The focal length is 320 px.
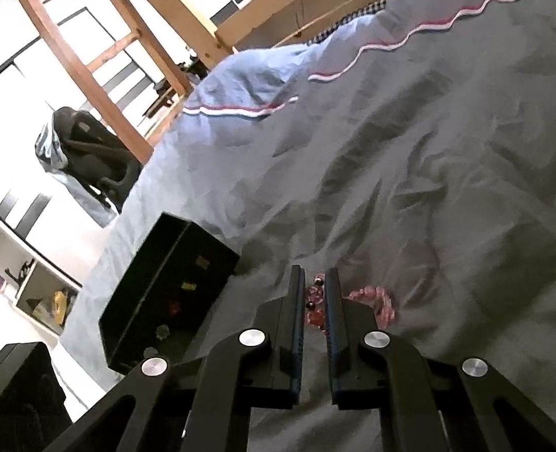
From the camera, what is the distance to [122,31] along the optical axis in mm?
2237

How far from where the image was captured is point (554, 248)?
10.0cm

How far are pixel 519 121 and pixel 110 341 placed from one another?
428 millimetres

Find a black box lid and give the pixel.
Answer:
(4, 403)

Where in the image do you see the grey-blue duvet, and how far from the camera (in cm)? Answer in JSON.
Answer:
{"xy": [494, 179], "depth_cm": 13.5}

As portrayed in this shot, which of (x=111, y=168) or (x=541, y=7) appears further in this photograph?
(x=111, y=168)

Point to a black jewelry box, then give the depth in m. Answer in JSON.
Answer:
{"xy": [168, 296], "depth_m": 0.285}

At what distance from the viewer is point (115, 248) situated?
19.91 inches

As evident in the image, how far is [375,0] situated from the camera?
1.805 feet

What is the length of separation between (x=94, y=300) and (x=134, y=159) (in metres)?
1.177

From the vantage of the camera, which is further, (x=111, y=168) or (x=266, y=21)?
(x=111, y=168)

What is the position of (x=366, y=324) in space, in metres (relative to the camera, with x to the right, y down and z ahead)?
(0.026, 0.030, 0.091)

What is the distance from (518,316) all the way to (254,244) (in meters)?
0.228

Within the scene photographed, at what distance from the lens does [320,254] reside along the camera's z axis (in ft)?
0.730

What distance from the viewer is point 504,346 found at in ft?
0.348

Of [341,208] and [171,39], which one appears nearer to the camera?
[341,208]

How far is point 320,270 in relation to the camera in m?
0.212

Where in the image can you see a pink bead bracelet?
(316, 304)

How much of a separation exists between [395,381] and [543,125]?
0.161 m

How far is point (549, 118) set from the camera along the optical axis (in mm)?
121

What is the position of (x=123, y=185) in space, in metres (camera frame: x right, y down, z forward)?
(-0.788, -0.191, 1.460)
